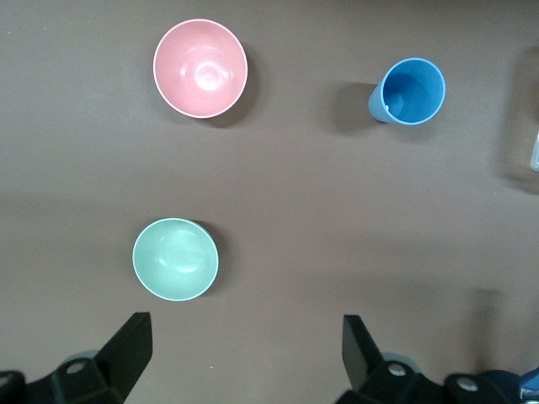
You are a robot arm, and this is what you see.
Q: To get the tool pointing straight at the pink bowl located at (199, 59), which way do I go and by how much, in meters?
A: left 0.097, then up 0.240
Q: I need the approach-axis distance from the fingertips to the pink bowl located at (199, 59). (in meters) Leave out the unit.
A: 0.365
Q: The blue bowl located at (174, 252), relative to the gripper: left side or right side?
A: left
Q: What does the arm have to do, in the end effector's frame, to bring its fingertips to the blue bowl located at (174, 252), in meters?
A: left 0.150, then down 0.068, then forward 0.385
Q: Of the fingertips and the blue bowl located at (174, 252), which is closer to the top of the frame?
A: the blue bowl located at (174, 252)
